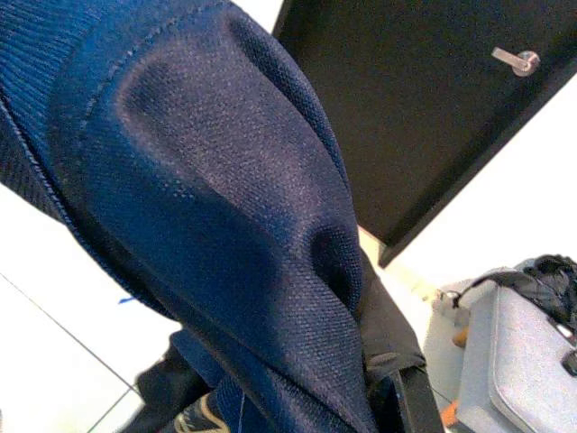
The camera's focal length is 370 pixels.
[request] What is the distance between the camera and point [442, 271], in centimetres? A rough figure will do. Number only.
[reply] 125
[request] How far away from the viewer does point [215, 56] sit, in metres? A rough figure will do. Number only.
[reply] 0.07
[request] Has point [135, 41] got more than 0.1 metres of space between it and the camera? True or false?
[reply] false
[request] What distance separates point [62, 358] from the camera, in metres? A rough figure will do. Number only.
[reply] 0.83
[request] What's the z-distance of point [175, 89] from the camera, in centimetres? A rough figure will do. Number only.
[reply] 6
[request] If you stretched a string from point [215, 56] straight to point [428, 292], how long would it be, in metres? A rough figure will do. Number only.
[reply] 1.38
